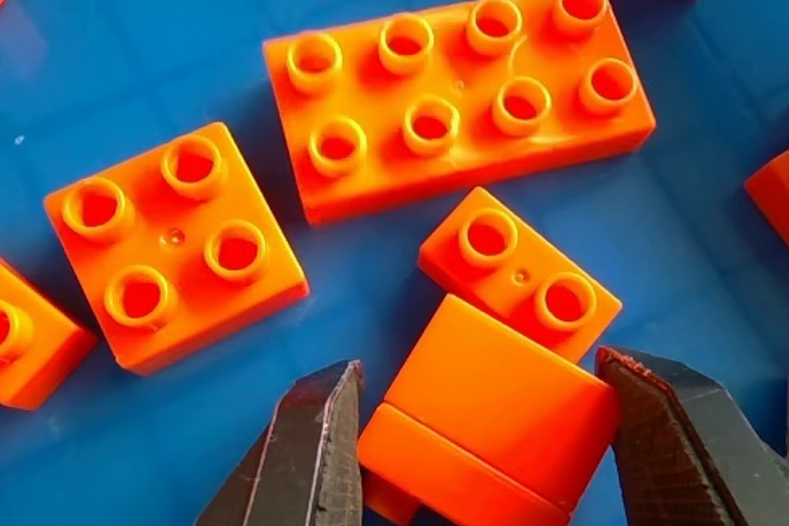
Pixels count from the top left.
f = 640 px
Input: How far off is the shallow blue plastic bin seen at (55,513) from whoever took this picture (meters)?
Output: approx. 0.100 m
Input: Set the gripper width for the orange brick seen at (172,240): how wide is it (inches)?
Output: approx. 1.2 in
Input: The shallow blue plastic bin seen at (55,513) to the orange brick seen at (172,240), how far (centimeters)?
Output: approx. 4.7 cm
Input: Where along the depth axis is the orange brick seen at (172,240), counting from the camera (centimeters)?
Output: approx. 9.9 cm
